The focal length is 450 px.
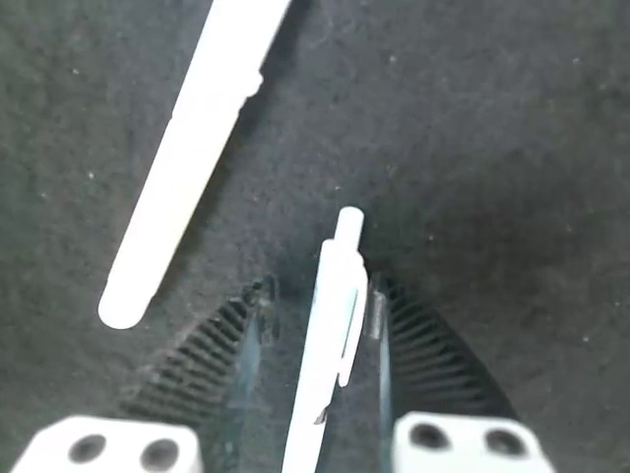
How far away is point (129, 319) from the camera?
125 mm

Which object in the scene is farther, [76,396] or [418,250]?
[76,396]

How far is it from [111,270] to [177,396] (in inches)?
1.89

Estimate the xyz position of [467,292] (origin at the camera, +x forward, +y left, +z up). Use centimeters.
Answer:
(11.8, -4.2, -1.6)

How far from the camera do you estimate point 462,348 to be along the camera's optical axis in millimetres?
98

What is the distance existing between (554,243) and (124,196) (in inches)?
4.20

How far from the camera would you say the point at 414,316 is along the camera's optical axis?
0.352ft

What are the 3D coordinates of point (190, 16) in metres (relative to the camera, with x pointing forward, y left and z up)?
(0.089, 0.024, 0.043)

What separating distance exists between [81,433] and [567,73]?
112 millimetres

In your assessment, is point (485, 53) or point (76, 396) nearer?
point (485, 53)

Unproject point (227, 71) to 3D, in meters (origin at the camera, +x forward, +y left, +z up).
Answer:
(0.092, 0.017, 0.033)

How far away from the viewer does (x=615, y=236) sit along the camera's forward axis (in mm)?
107

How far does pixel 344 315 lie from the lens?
121 mm

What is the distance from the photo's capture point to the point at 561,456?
0.496 feet

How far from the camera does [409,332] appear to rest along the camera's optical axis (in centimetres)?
10.4

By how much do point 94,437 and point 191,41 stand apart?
76 millimetres

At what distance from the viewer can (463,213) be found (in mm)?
107

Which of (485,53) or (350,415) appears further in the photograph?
(350,415)

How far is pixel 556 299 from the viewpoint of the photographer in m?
0.118

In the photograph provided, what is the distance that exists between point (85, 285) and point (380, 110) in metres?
0.094

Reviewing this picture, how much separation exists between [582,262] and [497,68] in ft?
0.180
